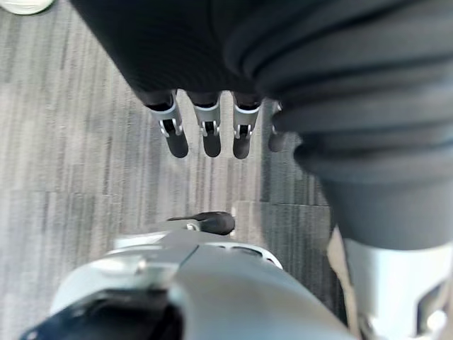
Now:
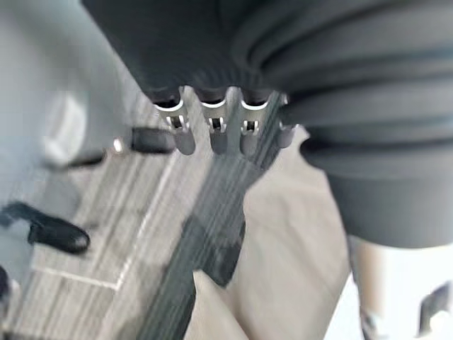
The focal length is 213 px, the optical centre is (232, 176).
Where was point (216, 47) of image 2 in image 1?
on the gripper
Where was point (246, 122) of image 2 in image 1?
on the gripper
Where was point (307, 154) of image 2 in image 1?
on the gripper
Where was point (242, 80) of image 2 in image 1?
on the gripper
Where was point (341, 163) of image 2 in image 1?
on the gripper
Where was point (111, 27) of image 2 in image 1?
on the gripper
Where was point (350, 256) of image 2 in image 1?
on the gripper
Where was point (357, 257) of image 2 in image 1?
on the gripper
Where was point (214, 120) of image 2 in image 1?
on the gripper
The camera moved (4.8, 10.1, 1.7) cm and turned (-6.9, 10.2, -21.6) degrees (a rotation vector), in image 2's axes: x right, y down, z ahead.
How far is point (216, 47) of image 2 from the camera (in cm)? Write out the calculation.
Match in image 1: it moves with the camera, so can't triangulate
Estimated depth ≈ 6.7 cm
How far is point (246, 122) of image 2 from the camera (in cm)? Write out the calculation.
Match in image 1: it moves with the camera, so can't triangulate
Estimated depth ≈ 15.2 cm
